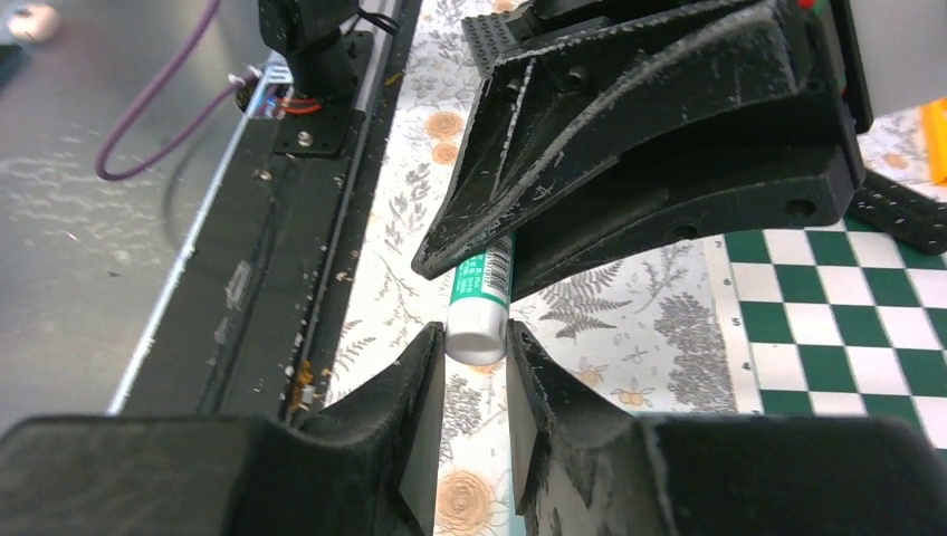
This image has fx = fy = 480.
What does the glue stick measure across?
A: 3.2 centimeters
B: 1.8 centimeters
B
